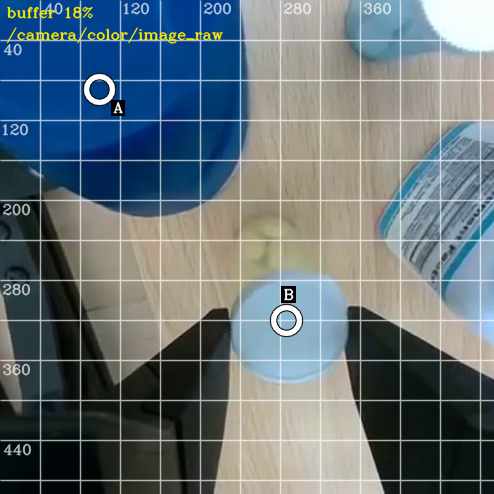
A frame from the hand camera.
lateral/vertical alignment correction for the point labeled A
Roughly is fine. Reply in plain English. Move 3cm left and 6cm up.
